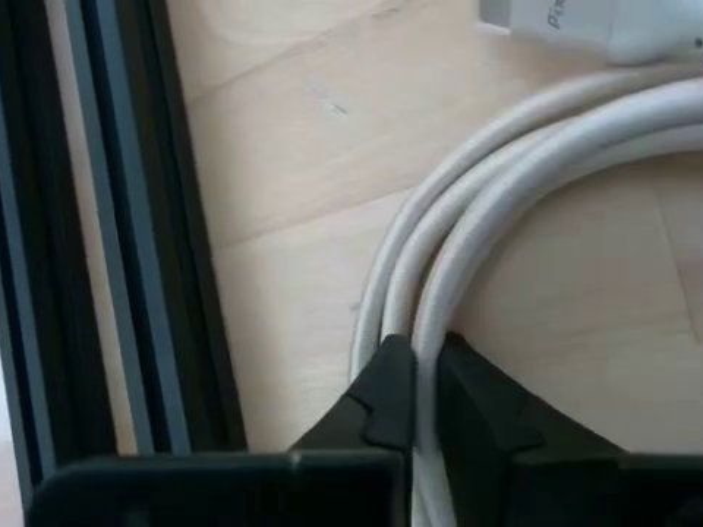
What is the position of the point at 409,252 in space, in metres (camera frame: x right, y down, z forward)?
(0.012, -0.002, 0.095)

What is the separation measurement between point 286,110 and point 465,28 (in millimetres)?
46

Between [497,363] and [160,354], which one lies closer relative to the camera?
[497,363]

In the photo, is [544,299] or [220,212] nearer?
[544,299]

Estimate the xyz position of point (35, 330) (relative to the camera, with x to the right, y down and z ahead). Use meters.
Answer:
(-0.092, 0.019, 0.142)

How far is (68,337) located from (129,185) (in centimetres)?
5.5

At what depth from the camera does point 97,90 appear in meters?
0.132

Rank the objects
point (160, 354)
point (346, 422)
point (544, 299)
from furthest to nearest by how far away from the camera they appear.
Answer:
point (160, 354) > point (544, 299) > point (346, 422)

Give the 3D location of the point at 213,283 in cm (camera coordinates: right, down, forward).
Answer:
(-3.7, 0.5, 12.9)

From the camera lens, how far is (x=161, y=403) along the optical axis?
0.412 feet

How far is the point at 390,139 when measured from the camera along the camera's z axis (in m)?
0.107

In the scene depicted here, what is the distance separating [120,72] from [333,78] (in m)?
0.057

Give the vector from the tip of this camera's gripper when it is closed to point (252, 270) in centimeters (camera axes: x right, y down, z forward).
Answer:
(-4.1, -1.8, 1.6)

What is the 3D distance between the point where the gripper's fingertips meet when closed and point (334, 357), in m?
0.021

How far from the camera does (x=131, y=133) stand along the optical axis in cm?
12.5

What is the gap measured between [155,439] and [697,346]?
12.6 cm

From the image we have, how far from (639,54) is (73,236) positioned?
6.04 inches

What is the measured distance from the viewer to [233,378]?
12.8cm

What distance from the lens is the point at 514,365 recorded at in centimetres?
9.3

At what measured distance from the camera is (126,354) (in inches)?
5.08

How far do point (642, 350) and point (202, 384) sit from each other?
100 millimetres

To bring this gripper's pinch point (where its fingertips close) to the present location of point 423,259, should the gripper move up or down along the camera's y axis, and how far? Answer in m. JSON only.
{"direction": "up", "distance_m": 0.021}

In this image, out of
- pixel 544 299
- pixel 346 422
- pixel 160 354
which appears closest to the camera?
pixel 346 422

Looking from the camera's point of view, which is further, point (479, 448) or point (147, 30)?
point (147, 30)

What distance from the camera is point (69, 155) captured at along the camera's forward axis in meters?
0.152

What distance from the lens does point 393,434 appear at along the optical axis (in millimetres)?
62

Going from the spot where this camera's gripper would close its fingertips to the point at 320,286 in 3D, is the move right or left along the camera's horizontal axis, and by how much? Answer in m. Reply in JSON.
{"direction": "left", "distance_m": 0.023}
